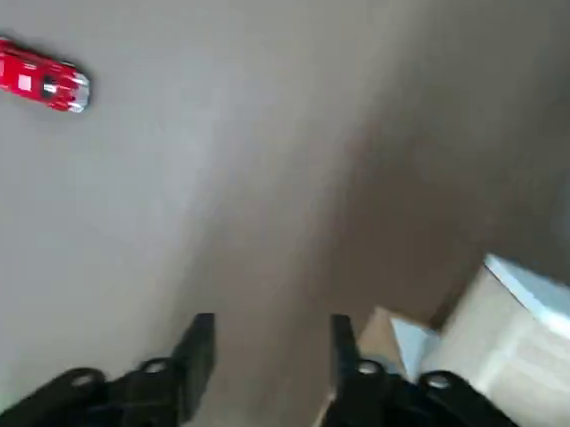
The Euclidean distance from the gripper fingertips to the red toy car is 35.2 cm.
